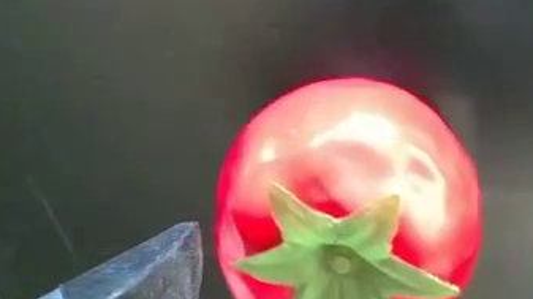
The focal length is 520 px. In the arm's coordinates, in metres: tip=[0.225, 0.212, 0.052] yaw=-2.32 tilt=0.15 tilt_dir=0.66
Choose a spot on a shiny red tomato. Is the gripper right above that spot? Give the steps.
Shiny red tomato: at (350, 214)
Where the gripper would land: (382, 243)
Error right in the image: about -0.008 m
Error up in the image: about 0.007 m
Image right, in the arm's axes = (cos(yaw), sin(yaw)) = (cos(-2.32), sin(-2.32)) = (-0.681, -0.732)
Image up, in the arm's axes = (-sin(yaw), cos(yaw)) = (0.732, -0.681)
Move = error right * image right + error up * image up = -0.008 * (-0.681, -0.732) + 0.007 * (0.732, -0.681) = (0.011, 0.001) m
Target = tip + move = (0.225, 0.212) + (0.011, 0.001) = (0.236, 0.213) m
Distance to move = sqrt(0.011^2 + 0.001^2) = 0.011 m
Lined up (within 0.02 m)? 0.011 < 0.02, so yes
